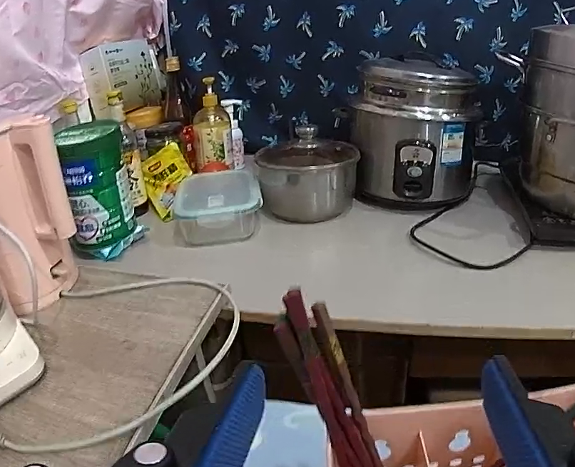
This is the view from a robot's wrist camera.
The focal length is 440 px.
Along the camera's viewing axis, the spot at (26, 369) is 15.3 in out.
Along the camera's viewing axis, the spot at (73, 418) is 14.3 in out.
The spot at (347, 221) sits 30.2 in from the camera.
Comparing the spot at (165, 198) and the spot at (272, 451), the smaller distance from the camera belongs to the spot at (272, 451).
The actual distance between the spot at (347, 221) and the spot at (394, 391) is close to 12.3 in.
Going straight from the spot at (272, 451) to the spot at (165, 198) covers 22.6 in.
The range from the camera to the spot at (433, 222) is 29.2 in.
